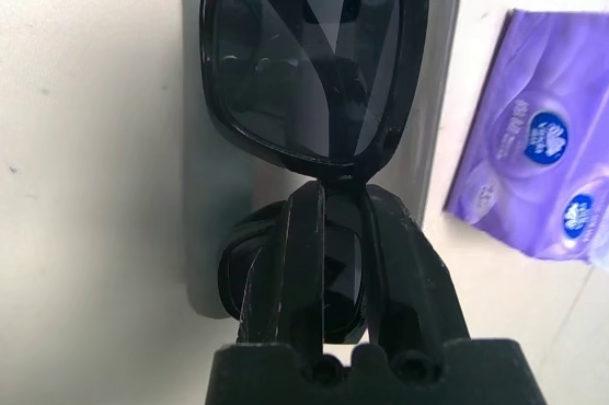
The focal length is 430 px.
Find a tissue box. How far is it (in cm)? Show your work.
Position in the image: (548, 155)
Opposite edges: (517, 248), (595, 15)
Apparent span = √((595 − 517)² + (248 − 15)²) = 246 px
True span ≈ 11.4 cm
Depth = focal length × true span / apparent span = 430 × 11.4 / 246 = 19.9 cm
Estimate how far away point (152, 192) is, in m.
0.17
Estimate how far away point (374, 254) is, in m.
0.09
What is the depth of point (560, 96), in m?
0.20
